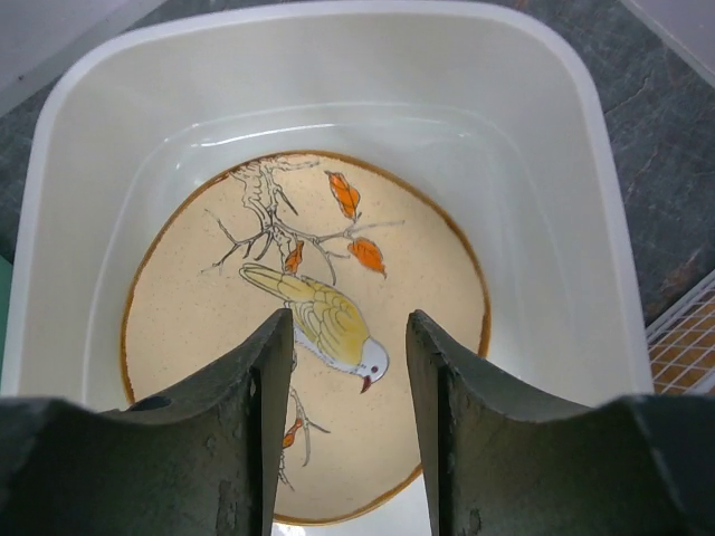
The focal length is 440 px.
Operator: Is the point at (475, 489) less than 3.8 cm from the camera? Answer yes or no.
Robot: no
Operator: How far is the point at (475, 489) away from the point at (115, 239)?
Robot: 24.5 cm
Operator: Find out if the point at (115, 239) is farther than 60 cm from the camera
Answer yes or no.
Robot: no
Operator: How distant is the point at (92, 364) from the point at (580, 313)?
Robot: 25.3 cm
Operator: Give me the range from the camera to the point at (580, 313).
Robot: 21.6 cm
